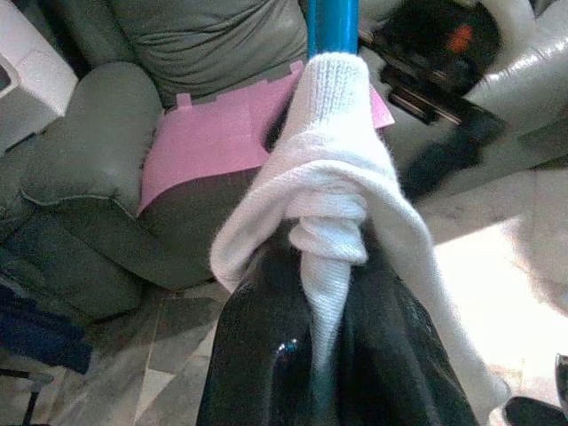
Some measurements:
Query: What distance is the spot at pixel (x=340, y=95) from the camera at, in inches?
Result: About 2.8 in from the camera.
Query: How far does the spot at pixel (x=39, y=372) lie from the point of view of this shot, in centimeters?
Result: The spot at pixel (x=39, y=372) sits about 103.1 cm away.
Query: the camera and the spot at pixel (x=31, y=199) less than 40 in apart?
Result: yep
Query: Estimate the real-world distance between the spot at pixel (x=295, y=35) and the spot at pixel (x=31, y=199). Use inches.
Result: It comes to 31.3 in.
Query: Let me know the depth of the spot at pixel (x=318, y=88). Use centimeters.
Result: Estimated at 7.3 cm.
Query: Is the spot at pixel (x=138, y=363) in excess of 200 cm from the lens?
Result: nope
